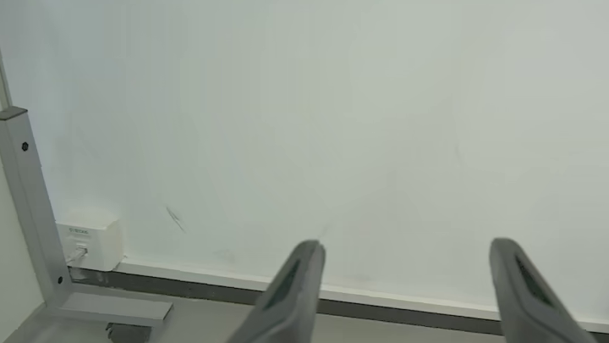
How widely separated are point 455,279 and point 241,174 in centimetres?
43.1

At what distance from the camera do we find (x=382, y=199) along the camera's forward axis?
695 mm

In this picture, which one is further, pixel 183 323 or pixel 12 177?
pixel 183 323

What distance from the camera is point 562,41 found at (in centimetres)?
54.8

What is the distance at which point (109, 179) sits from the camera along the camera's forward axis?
780mm

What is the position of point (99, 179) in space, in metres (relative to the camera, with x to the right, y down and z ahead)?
(-0.341, 0.016, 0.784)

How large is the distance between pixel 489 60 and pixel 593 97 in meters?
0.175

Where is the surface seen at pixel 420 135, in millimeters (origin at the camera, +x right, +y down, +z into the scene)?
(183, -59, 641)

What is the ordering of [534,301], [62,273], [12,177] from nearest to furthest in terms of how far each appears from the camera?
[534,301] → [12,177] → [62,273]

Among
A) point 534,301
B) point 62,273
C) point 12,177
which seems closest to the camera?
point 534,301

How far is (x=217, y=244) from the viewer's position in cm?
79.2

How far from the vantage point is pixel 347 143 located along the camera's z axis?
2.203 ft

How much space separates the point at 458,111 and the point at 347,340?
46.3 cm

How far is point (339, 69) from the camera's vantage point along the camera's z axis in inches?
24.92

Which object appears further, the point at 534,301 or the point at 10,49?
the point at 10,49

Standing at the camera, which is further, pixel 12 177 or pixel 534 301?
pixel 12 177

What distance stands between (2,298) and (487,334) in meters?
0.804

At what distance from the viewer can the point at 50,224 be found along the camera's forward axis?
2.241 ft

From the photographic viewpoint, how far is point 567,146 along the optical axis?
0.598 meters

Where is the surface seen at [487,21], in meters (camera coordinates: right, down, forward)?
(0.256, -0.214, 0.563)

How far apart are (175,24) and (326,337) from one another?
569 millimetres

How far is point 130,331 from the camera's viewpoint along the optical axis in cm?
71.5

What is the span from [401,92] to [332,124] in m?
0.117
